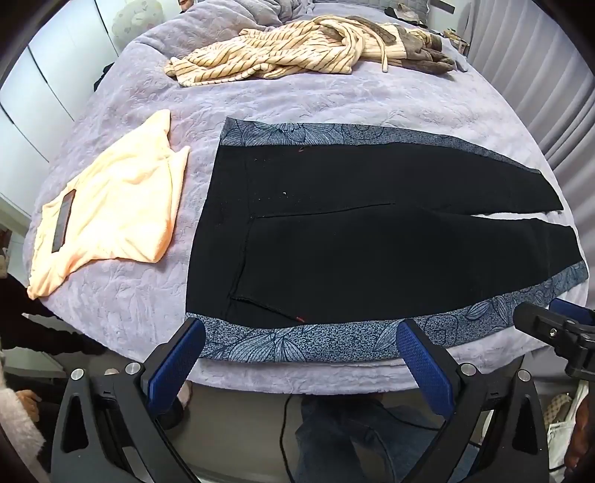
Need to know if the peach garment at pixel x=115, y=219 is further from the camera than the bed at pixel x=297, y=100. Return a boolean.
False
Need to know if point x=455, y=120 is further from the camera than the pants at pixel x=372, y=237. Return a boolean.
True
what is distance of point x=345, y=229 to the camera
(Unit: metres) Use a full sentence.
From where the picture was taken, point x=345, y=229 is about 0.258 metres away.
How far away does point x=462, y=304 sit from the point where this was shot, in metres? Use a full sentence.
Along the camera's viewing axis, point x=462, y=304 is 0.205 metres out.
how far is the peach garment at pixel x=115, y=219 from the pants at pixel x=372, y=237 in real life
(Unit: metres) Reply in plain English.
Straight-line distance, the pants at pixel x=372, y=237 to the peach garment at pixel x=115, y=219: 0.390 metres.
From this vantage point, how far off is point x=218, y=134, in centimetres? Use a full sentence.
Point x=218, y=134 appears at a camera distance of 35.5 centimetres.
